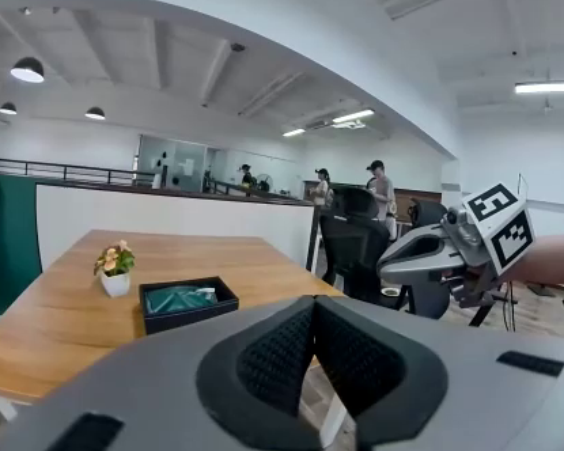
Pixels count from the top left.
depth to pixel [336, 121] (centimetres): 418.1
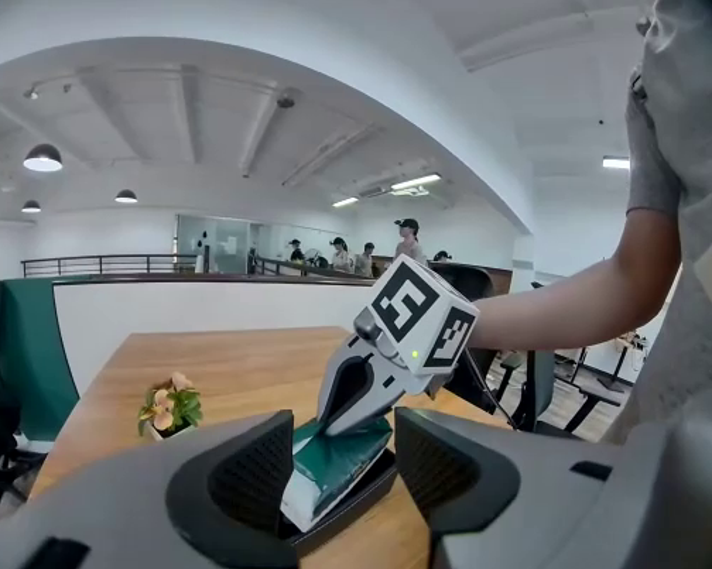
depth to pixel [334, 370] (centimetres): 22.7
